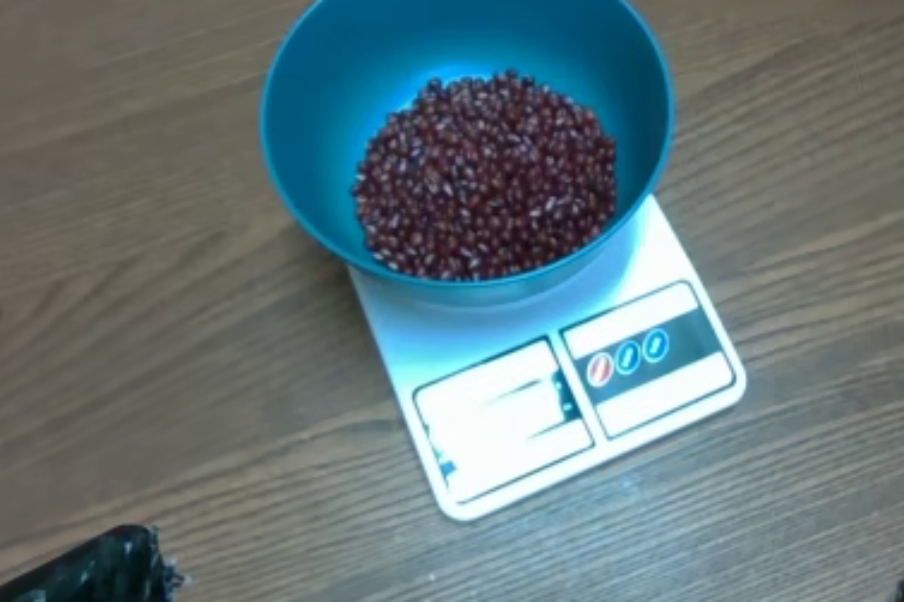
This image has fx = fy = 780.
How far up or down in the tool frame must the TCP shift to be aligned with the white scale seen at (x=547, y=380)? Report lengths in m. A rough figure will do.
down: 0.12 m

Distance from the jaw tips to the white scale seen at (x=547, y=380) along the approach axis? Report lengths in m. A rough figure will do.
roughly 0.23 m

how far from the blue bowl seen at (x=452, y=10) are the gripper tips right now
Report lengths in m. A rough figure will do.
roughly 0.32 m

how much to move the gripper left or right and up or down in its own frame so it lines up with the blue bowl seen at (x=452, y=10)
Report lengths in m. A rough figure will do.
left: 0.05 m, up: 0.03 m

